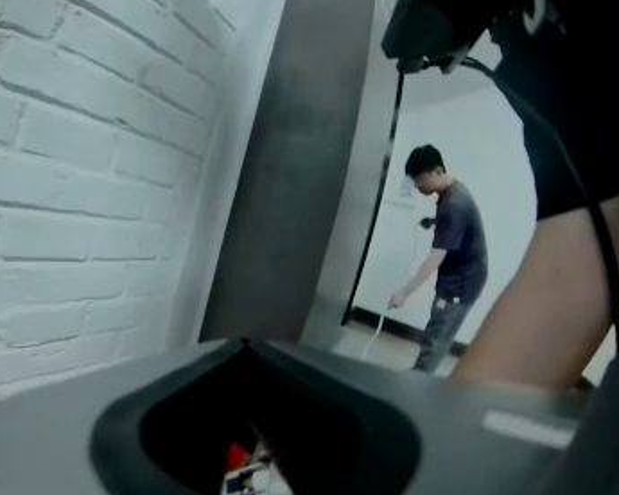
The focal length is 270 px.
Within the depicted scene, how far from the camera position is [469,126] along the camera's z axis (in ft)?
9.41

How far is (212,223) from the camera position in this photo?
0.48m

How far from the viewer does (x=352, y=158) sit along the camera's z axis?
1.462 ft

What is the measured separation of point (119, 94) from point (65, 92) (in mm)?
72

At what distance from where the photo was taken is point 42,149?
182mm

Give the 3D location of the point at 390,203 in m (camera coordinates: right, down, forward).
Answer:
(0.955, -0.497, 3.235)

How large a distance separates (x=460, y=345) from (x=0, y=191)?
3820 millimetres

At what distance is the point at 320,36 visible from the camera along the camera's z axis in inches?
17.08

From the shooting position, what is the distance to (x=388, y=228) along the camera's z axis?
3.26m

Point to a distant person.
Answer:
(447,257)

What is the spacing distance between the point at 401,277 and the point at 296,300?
9.906 ft

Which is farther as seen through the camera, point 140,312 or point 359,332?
point 359,332

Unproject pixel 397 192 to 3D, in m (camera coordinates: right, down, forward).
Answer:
(1.040, -0.615, 3.203)

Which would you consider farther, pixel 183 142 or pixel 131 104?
pixel 183 142

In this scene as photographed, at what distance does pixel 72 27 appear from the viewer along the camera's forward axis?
0.16 metres

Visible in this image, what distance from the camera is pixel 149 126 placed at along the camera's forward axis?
30.3cm

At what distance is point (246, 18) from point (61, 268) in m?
0.54

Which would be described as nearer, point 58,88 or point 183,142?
point 58,88
